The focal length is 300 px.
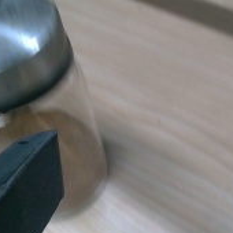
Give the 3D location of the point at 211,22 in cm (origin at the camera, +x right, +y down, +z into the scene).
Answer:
(10.8, -10.7, 32.6)

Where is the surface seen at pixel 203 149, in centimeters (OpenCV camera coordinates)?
(6.8, 2.6, 22.6)

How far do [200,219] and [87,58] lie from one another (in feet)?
0.635

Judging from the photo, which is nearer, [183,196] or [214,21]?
[183,196]

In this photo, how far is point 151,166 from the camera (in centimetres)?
22.4

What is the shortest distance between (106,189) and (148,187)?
0.101 ft

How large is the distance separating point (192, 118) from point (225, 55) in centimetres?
9.0

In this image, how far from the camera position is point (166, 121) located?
0.249m

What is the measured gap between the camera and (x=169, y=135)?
0.239 metres

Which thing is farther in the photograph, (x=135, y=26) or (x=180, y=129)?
(x=135, y=26)

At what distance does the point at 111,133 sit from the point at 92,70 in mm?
79

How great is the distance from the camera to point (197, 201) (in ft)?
0.659

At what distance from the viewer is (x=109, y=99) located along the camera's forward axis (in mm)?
272

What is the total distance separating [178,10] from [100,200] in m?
0.244

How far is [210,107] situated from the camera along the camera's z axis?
0.824ft

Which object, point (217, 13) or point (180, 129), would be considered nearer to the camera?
point (180, 129)

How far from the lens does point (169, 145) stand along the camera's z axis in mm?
233

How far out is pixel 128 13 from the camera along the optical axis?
0.355 metres

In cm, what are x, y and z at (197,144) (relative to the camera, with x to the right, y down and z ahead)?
(6.5, 2.2, 22.9)

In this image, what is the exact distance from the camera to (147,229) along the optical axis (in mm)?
196

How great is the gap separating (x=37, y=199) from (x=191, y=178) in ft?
0.496
